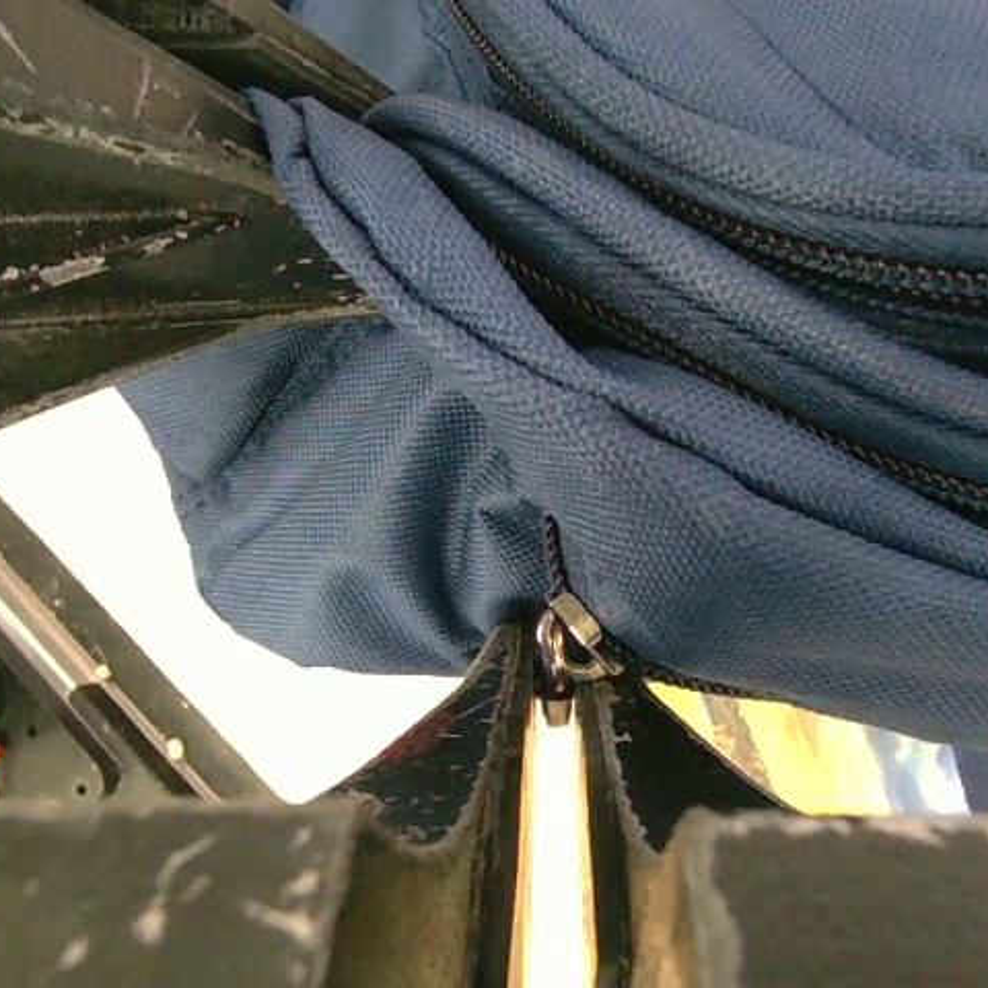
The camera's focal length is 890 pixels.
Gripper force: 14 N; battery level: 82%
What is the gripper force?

The gripper force is 14 N.

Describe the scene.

A blue woven fabric item with several dark zippers fills much of the view. Scuffed, dark gripper parts reach in from the left and the bottom, with the lower tips close to a small zipper pull. The background is very bright, with a patch of yellow at the lower right.

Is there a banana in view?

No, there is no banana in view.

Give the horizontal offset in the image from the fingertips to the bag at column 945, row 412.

right by 2.0 inches

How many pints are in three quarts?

Six pints

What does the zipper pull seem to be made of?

Shiny metal

